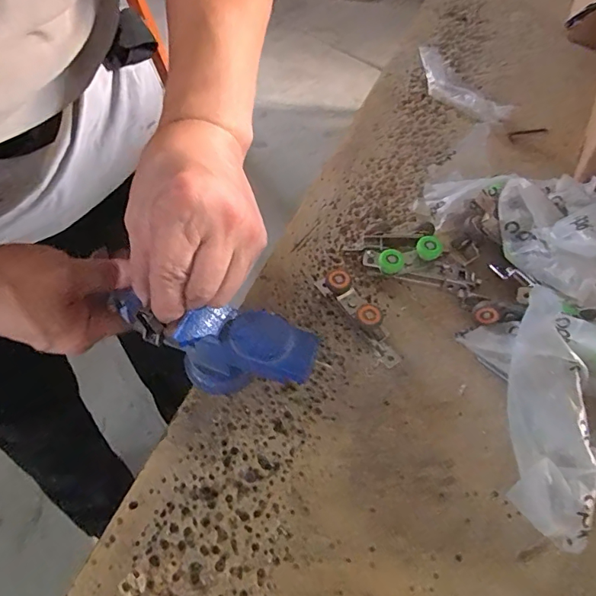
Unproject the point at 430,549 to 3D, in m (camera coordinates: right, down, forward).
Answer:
(0.089, 0.169, 0.303)

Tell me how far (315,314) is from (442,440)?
14.6 centimetres

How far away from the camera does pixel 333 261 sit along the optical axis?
431 millimetres

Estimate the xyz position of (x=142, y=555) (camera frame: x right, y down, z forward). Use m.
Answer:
(-0.102, 0.169, 0.297)

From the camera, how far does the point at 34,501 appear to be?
1.076 m

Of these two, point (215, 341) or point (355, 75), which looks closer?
point (215, 341)

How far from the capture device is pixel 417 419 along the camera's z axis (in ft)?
1.152

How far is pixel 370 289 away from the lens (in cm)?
41.5

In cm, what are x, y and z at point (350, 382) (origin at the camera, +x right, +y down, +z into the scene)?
(4.3, 6.9, 36.6)

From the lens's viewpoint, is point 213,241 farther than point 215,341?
No

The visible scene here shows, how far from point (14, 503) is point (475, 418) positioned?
1.139 metres

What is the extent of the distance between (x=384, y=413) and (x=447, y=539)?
9.4 cm

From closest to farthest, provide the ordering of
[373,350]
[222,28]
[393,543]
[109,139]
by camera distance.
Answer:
[222,28] < [393,543] < [373,350] < [109,139]

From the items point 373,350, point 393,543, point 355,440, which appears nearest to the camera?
point 393,543

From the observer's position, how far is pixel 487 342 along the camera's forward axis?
371 mm

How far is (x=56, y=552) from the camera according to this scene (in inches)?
40.16

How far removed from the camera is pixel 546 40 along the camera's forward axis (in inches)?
27.54

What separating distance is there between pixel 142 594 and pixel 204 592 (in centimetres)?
4.0

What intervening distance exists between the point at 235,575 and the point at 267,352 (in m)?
0.144

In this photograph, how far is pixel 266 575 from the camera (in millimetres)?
292

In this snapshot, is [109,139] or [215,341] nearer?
[215,341]

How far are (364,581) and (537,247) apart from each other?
0.288 m

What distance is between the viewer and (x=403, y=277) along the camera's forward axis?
423 millimetres
